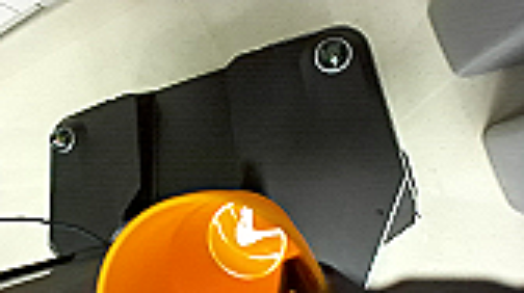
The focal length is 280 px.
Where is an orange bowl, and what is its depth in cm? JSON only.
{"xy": [207, 244], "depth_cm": 17.9}
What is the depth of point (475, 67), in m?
0.561
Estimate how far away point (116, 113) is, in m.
0.545
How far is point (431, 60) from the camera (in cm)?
63.5
